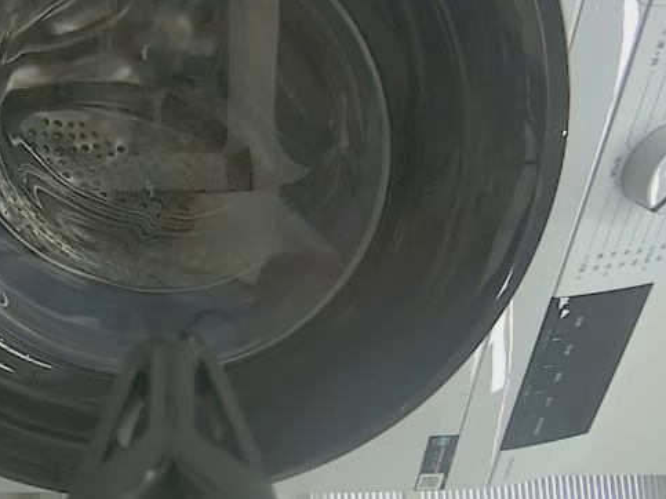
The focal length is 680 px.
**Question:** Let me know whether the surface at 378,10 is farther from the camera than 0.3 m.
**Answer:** Yes

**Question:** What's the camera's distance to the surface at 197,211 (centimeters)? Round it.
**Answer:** Estimated at 47 cm.

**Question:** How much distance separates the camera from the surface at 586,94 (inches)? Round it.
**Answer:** The depth is 17 in.

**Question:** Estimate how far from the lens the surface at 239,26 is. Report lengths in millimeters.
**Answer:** Roughly 409 mm.

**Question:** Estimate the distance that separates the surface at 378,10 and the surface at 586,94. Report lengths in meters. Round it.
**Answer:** approx 0.14 m

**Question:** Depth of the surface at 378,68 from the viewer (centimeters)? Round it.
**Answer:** Roughly 40 cm.

